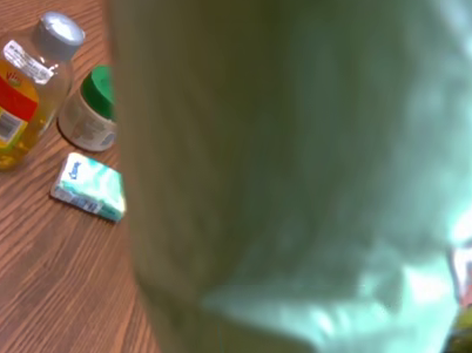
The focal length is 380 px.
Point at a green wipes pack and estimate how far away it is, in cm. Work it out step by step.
Pixel: (87, 188)
Edge pixels: (84, 209), (103, 164)
Apparent size = √((103 − 84)² + (209 − 164)²) = 49 px
Real size ≈ 5.3 cm
Distance = focal length × real size / apparent size = 380 × 5.3 / 49 = 41.1 cm
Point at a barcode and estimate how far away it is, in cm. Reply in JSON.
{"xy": [6, 126], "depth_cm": 32.5}
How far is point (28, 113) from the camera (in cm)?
31.9
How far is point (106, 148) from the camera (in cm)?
46.3
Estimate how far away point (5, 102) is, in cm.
31.1
